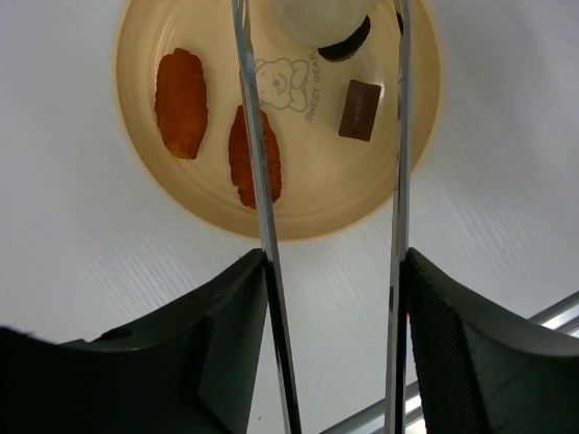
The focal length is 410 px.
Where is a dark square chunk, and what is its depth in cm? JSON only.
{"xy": [360, 109], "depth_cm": 25.5}
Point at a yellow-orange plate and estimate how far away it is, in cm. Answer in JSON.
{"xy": [138, 81], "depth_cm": 24.9}
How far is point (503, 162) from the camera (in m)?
0.28
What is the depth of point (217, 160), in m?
0.27
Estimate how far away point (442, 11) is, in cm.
26.8
